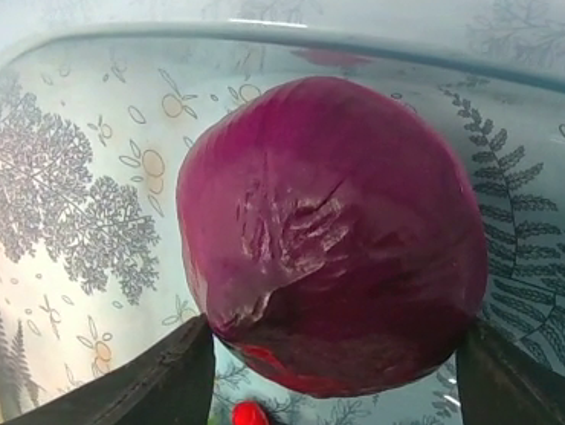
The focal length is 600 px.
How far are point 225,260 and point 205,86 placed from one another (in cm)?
9.0

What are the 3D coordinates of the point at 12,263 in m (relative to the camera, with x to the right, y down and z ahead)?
(-0.124, 0.024, 0.288)

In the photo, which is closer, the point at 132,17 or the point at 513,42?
the point at 513,42

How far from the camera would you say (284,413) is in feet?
0.692

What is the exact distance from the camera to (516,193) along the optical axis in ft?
0.482

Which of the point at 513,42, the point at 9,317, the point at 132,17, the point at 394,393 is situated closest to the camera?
the point at 513,42

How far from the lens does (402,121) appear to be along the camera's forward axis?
12.3 cm

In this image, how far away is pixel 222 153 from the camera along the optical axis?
127mm

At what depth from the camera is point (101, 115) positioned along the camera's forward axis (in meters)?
0.229

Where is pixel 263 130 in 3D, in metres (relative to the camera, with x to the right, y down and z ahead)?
(-0.004, -0.016, 0.124)

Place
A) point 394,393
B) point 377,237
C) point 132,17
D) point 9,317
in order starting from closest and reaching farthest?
point 377,237, point 394,393, point 132,17, point 9,317

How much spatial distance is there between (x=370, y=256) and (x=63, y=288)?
195 mm

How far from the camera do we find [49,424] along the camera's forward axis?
0.083 metres

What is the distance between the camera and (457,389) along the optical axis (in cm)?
15.6

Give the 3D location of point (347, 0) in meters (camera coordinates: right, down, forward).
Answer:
(0.018, -0.056, 0.162)

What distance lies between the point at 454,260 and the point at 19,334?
0.819 ft

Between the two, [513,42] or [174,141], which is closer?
[513,42]

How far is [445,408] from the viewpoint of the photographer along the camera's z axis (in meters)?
0.172

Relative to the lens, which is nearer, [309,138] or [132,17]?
[309,138]

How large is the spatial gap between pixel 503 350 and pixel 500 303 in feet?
0.155

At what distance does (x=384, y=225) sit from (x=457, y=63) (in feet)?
0.195

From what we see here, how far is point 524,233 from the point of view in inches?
5.81

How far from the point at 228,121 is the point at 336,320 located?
0.164 ft
